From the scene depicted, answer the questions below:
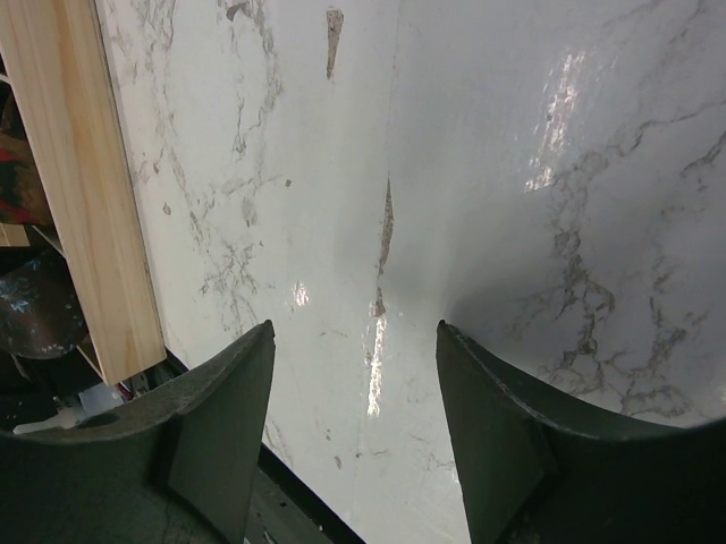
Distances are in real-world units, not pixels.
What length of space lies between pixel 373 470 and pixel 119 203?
237 mm

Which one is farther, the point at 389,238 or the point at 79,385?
the point at 79,385

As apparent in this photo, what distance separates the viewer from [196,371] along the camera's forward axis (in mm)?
104

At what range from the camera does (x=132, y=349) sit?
350mm

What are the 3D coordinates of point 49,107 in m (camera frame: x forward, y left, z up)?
(0.248, 0.176, 0.094)

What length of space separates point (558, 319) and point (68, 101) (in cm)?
28.3

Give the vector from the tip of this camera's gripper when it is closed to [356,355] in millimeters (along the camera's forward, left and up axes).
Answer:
(42, 0, -15)

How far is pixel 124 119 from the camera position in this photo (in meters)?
0.273

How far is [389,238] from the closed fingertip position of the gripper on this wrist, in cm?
3.5

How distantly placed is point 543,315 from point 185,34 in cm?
19.1

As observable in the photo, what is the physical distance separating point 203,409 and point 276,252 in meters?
0.128

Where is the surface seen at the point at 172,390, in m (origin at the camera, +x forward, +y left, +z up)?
(0.092, 0.039, -0.024)

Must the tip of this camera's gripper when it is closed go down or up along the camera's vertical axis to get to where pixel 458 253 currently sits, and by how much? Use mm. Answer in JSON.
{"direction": "up", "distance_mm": 27}

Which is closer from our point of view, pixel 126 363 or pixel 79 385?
pixel 126 363

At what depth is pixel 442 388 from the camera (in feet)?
0.472

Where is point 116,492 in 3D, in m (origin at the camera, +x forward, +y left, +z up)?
(0.055, 0.031, -0.027)

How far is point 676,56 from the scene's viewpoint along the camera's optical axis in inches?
3.39

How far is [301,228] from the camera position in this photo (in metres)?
0.187

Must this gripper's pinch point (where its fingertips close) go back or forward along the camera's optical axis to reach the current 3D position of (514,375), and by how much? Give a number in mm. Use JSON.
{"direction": "back", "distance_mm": 51}

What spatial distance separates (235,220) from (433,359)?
0.123m

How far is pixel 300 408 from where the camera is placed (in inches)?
9.59

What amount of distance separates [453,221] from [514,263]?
0.87 inches

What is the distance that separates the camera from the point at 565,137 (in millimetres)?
105

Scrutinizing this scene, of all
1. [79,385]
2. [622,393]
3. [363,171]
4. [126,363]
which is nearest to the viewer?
[622,393]

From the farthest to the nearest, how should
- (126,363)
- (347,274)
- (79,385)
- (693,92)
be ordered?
(79,385) > (126,363) > (347,274) > (693,92)

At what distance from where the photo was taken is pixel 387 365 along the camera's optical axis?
179 mm

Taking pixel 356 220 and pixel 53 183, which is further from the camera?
pixel 53 183
